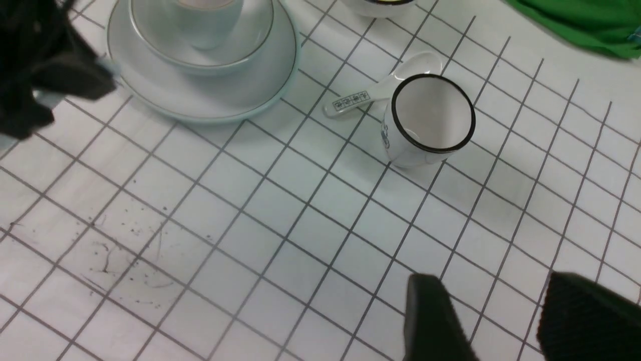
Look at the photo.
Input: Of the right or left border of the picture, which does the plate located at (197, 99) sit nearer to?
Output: Left.
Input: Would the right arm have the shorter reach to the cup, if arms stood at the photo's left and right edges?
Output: Yes.
